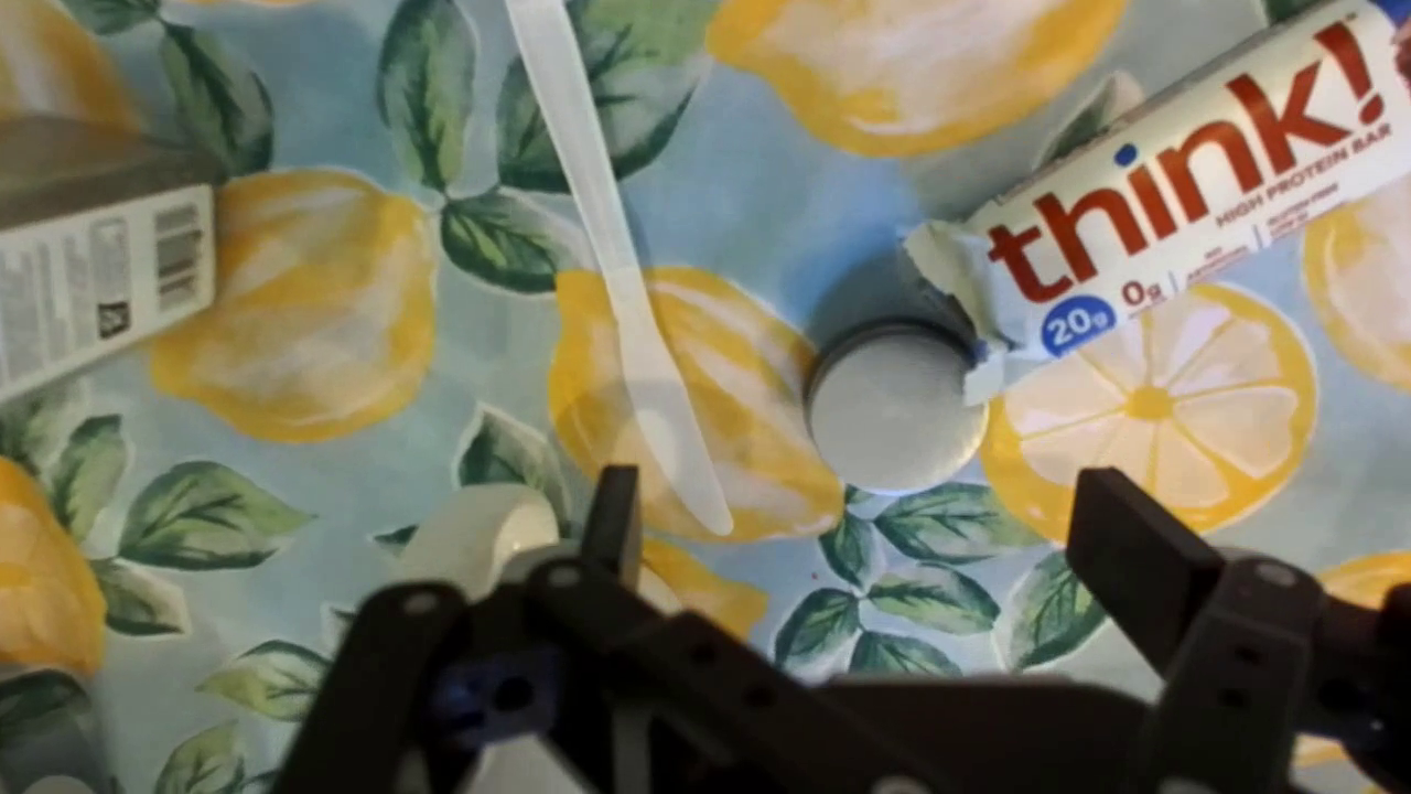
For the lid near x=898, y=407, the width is 4 cm.
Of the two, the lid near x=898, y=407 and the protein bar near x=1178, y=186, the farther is the lid.
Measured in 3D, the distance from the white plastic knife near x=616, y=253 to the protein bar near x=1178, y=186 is 12 cm.
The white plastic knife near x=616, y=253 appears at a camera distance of 19 cm.
